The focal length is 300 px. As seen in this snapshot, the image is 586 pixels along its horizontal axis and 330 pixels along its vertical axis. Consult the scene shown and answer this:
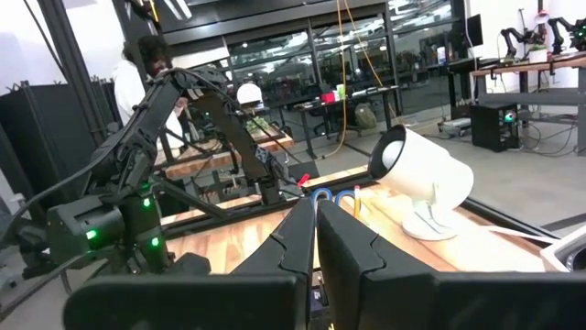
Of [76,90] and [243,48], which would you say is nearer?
[76,90]

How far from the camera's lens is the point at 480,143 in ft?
10.877

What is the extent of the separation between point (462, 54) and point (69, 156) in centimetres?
492.2

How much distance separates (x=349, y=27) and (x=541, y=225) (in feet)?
12.344

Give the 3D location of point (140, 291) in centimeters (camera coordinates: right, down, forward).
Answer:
(-1.7, 1.5, 3.4)

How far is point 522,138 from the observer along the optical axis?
3141 mm

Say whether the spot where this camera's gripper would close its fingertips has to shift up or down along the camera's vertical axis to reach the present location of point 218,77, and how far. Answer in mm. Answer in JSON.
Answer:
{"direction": "up", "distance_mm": 185}

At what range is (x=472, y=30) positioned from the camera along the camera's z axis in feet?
11.564

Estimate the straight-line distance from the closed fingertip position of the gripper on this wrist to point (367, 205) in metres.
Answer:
0.628

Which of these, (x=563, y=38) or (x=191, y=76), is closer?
(x=191, y=76)

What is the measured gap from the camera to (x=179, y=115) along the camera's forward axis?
2039 millimetres

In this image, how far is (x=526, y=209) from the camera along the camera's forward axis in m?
1.999

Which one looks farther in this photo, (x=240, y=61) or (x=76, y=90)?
(x=240, y=61)

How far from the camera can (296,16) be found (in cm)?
455.3

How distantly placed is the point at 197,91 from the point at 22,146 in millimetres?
3930

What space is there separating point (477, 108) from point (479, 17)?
1109 millimetres

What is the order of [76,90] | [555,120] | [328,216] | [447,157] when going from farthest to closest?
[555,120], [76,90], [447,157], [328,216]

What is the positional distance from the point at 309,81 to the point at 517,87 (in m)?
2.705

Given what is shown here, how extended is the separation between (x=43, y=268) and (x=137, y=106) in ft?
1.866

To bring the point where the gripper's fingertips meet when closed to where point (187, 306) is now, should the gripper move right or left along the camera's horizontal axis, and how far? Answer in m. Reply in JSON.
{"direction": "left", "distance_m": 0.023}

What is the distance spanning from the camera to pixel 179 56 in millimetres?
4683

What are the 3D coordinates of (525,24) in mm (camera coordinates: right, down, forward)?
(2498, -1476, 3150)

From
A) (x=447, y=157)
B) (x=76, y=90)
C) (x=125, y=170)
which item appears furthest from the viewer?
(x=76, y=90)

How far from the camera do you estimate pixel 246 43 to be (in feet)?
15.263

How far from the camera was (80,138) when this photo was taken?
3.438m

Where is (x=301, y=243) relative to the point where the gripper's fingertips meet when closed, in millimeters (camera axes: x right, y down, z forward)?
(-8, 1, -38)

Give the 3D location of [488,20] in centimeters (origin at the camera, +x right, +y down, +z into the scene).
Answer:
(234.3, -168.6, 350.3)
